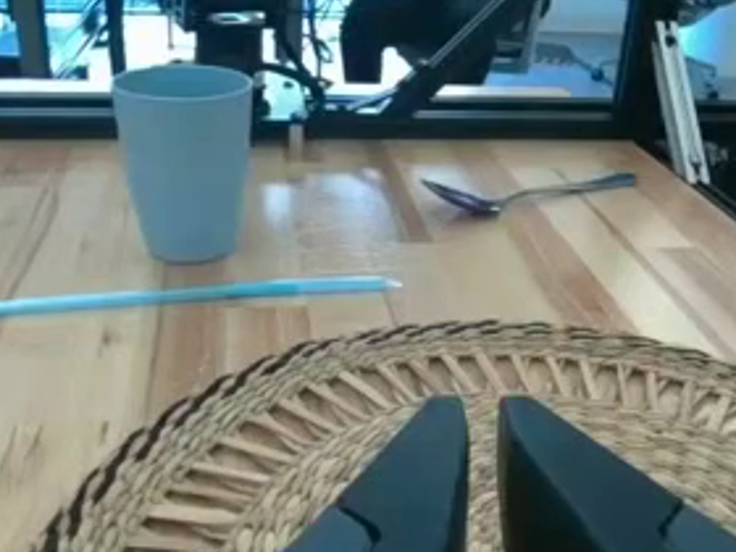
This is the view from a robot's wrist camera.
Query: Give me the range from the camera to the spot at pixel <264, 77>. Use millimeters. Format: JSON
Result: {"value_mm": 739}
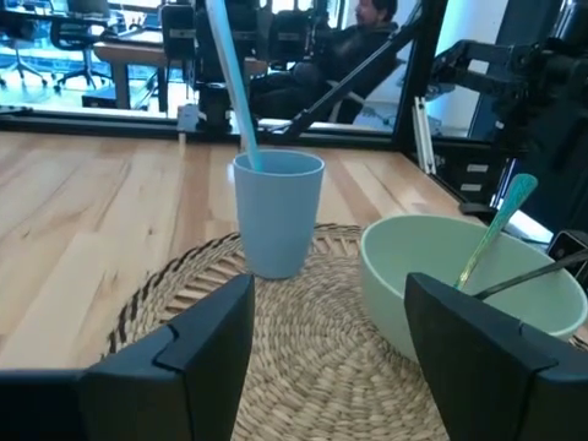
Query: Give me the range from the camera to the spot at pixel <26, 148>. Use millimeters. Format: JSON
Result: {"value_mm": 599}
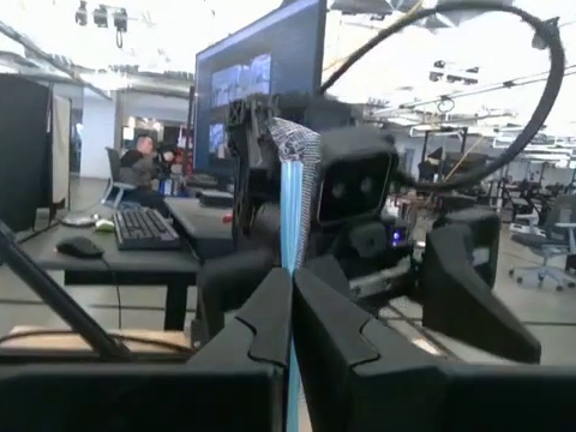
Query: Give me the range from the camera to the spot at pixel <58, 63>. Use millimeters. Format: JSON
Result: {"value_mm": 4456}
